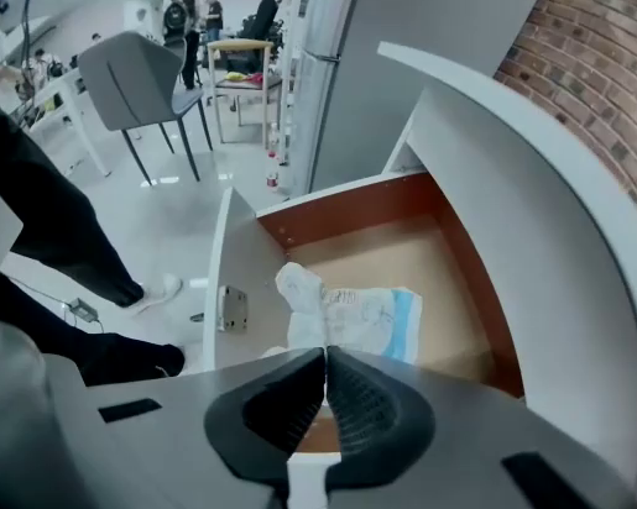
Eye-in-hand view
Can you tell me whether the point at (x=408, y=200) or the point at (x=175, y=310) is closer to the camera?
It looks like the point at (x=408, y=200) is nearer.
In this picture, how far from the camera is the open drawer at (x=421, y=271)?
Approximately 10.7 inches.
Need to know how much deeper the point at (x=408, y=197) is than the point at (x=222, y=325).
The gap is 4.2 inches.
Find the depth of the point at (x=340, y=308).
Estimated at 5.3 inches.
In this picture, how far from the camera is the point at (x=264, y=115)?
About 41.5 inches.
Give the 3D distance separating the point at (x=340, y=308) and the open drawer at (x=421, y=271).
About 7.9 inches.
